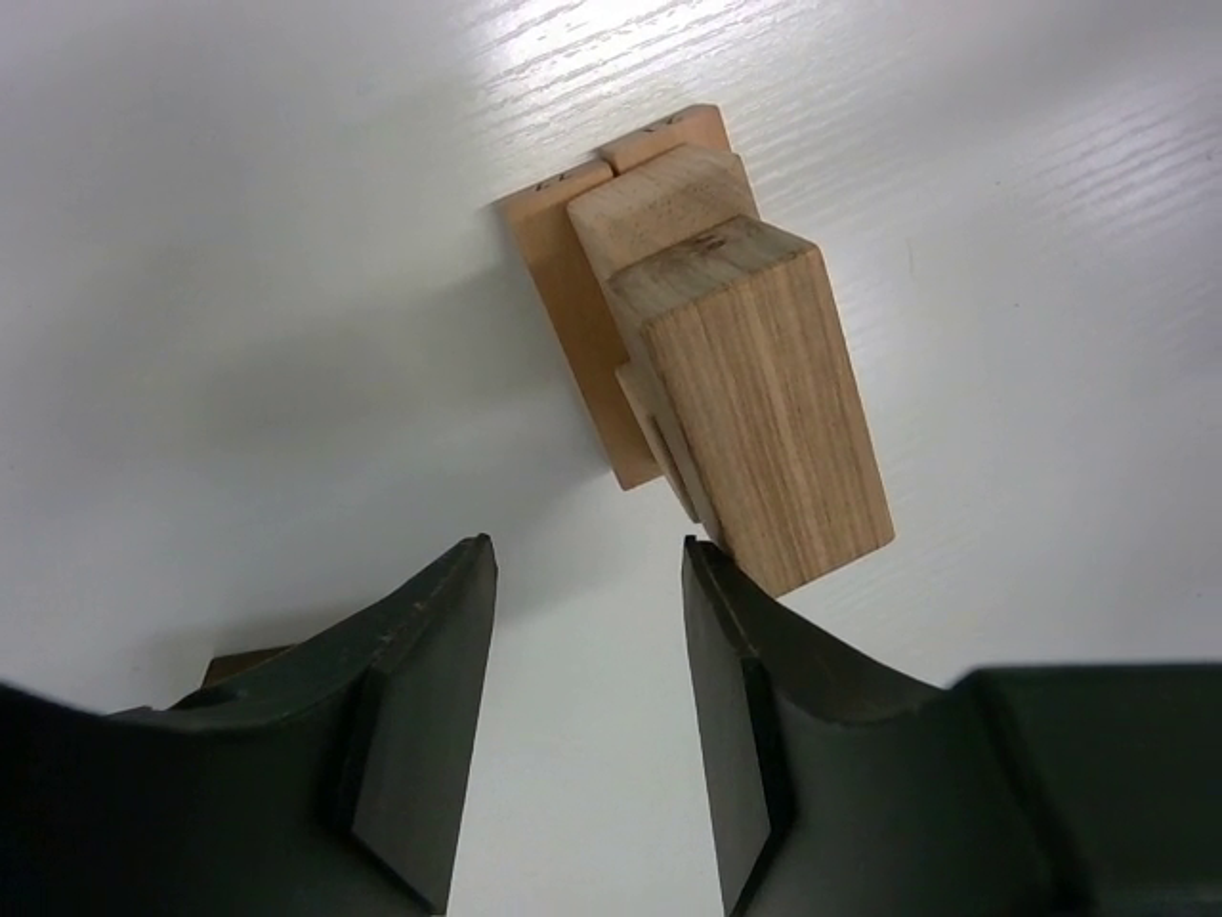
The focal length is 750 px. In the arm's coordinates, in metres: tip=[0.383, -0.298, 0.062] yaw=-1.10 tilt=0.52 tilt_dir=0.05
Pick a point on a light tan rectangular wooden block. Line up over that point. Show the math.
Light tan rectangular wooden block: pixel (732, 319)
Going straight down, the gripper lands at: (547, 458)
Offset right in the picture: about 0.018 m
Offset up in the picture: about 0.051 m
Picture right, in the arm's axes = (cos(yaw), sin(yaw)) = (cos(-1.10), sin(-1.10)) = (0.454, -0.891)
Picture up, in the arm's axes = (-sin(yaw), cos(yaw)) = (0.891, 0.454)
Move = offset right * picture right + offset up * picture up = 0.018 * (0.454, -0.891) + 0.051 * (0.891, 0.454) = (0.054, 0.007) m
Target = tip + move = (0.383, -0.298) + (0.054, 0.007) = (0.437, -0.291) m
Length of the move = sqrt(0.054^2 + 0.007^2) = 0.054 m
Already lined up (within 0.02 m)? 0.054 >= 0.02, so no
